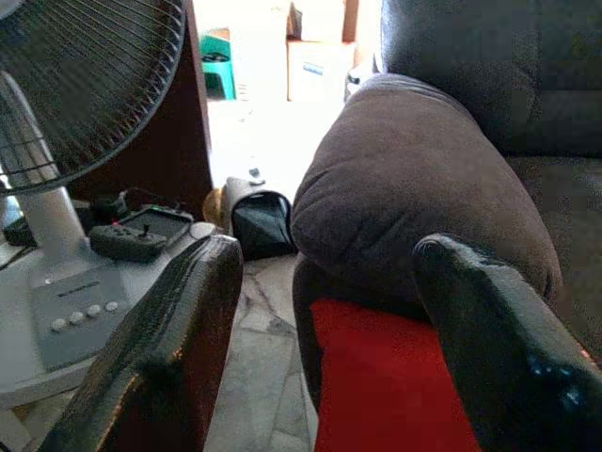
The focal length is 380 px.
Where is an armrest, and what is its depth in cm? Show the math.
Location: (415, 179)
Endpoints: (317, 150), (558, 267)
Size in pixels = √((558 - 317)² + (267 - 150)²) = 268 px
Actual size ≈ 26.3 cm
Distance from the camera = focal length · actual size / size in pixels = 380 · 26.3 / 268 = 37.3 cm
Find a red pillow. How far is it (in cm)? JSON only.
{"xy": [395, 395], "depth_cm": 32.0}
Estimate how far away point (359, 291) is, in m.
0.37
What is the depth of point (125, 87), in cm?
35.3
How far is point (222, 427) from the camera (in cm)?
75.0
